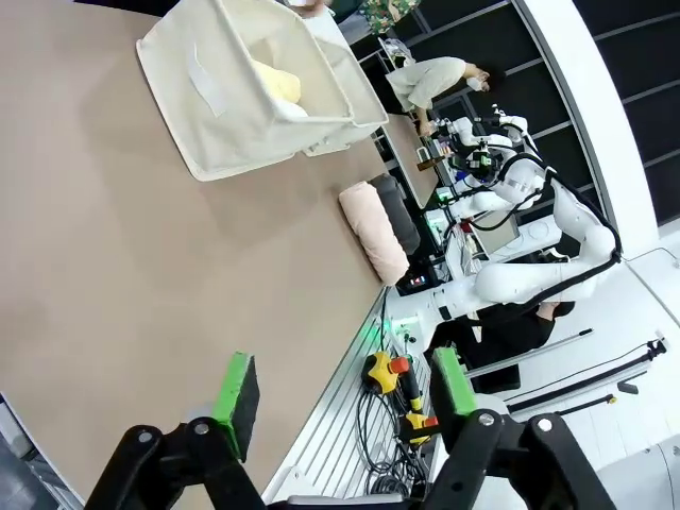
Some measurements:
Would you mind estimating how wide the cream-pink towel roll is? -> 0.069 meters
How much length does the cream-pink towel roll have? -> 0.212 meters
